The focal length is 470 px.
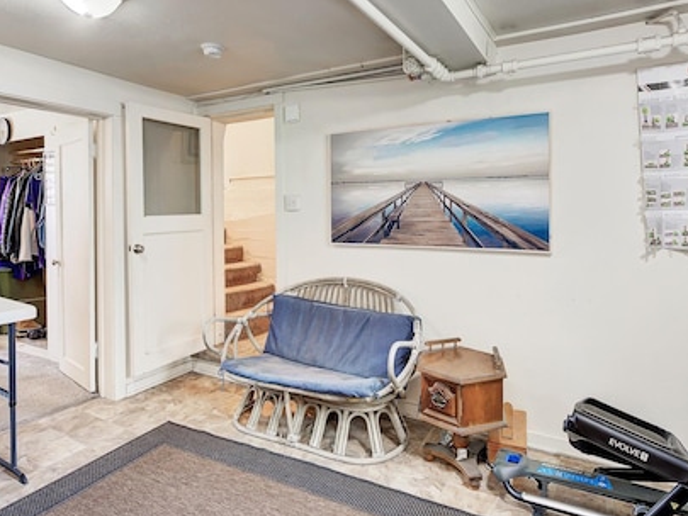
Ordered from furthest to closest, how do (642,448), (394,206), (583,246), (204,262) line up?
(204,262) → (394,206) → (583,246) → (642,448)

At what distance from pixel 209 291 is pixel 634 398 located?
10.0 feet

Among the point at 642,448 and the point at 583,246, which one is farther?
the point at 583,246

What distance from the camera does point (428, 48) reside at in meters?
2.29

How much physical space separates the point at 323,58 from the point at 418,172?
91cm

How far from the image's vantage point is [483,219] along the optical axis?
270 cm

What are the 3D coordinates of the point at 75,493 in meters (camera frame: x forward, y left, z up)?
(2.24, 1.26, -1.10)

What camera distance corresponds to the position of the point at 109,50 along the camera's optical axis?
269 centimetres

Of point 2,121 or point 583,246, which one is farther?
point 2,121

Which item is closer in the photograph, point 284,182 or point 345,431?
point 345,431

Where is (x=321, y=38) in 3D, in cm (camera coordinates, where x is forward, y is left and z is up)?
(249, 12, 120)

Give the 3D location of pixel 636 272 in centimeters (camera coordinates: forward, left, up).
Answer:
(235, -147, -7)

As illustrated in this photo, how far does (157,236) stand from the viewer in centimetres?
349

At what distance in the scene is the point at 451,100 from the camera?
2.77 meters

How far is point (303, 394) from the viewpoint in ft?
8.39

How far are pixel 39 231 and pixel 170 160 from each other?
197 cm

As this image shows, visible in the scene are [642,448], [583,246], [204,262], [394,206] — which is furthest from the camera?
[204,262]

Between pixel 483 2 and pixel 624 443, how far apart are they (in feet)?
6.56

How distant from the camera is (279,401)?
2.81 metres

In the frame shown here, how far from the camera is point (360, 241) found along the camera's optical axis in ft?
10.3

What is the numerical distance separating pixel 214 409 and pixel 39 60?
246 centimetres

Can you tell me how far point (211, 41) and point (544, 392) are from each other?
2681 millimetres

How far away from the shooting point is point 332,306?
118 inches
